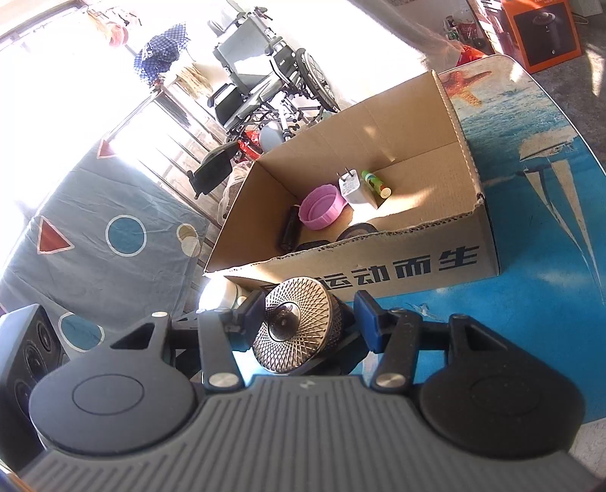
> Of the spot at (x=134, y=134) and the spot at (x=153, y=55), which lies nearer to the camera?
That's the spot at (x=153, y=55).
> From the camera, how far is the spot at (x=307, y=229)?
Depth: 0.45m.
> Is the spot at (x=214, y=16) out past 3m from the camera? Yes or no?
No.
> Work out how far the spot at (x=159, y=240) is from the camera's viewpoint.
About 1.38m from the camera.
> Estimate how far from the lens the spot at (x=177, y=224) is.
Approximately 1.50m.
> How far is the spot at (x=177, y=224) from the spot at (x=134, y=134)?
Estimated: 0.66m.
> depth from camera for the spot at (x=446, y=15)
About 1.27m.
